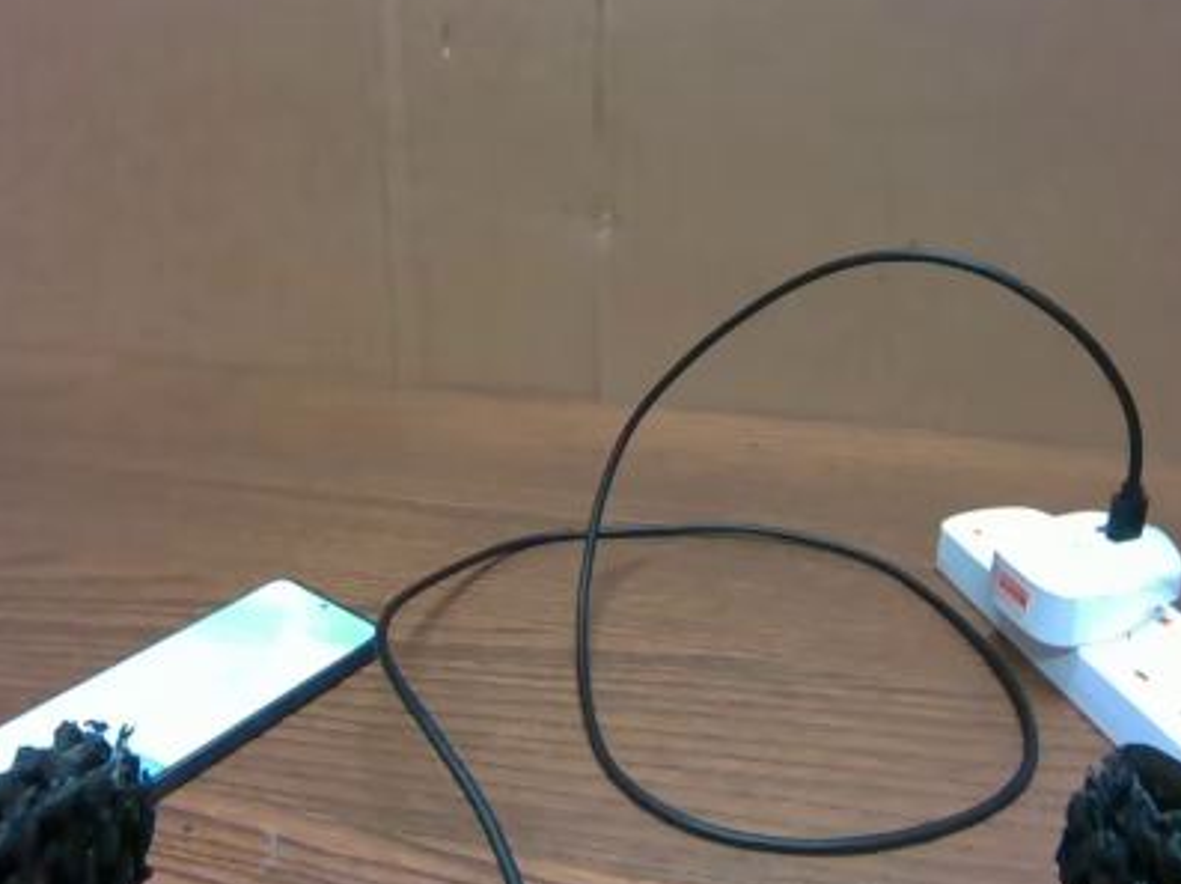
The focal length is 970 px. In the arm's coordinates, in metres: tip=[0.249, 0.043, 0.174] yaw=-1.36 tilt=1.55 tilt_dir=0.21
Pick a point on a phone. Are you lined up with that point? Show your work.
Phone: at (260, 659)
Where the gripper would land if it went straight down: below the picture
Offset right in the picture ≈ -0.152 m
Offset up in the picture ≈ 0.244 m
Picture right, in the arm's axes = (cos(yaw), sin(yaw)) = (cos(-1.36), sin(-1.36)) = (0.209, -0.978)
Picture up, in the arm's axes = (-sin(yaw), cos(yaw)) = (0.978, 0.209)
Move = offset right * picture right + offset up * picture up = -0.152 * (0.209, -0.978) + 0.244 * (0.978, 0.209) = (0.207, 0.200) m
New position = tip + move = (0.249, 0.043) + (0.207, 0.200) = (0.456, 0.243) m
Distance to move = sqrt(0.207^2 + 0.200^2) = 0.288 m
Lined up (within 0.02 m)? 0.288 >= 0.02, so no
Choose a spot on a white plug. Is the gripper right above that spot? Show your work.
White plug: at (1078, 590)
Where the gripper would land if it went straight down: below the picture
Offset right in the picture ≈ 0.169 m
Offset up in the picture ≈ 0.235 m
Picture right, in the arm's axes = (cos(yaw), sin(yaw)) = (cos(-1.36), sin(-1.36)) = (0.209, -0.978)
Picture up, in the arm's axes = (-sin(yaw), cos(yaw)) = (0.978, 0.209)
Move = offset right * picture right + offset up * picture up = 0.169 * (0.209, -0.978) + 0.235 * (0.978, 0.209) = (0.265, -0.116) m
New position = tip + move = (0.249, 0.043) + (0.265, -0.116) = (0.514, -0.073) m
Distance to move = sqrt(0.265^2 + (-0.116)^2) = 0.289 m
Lined up (within 0.02 m)? 0.289 >= 0.02, so no
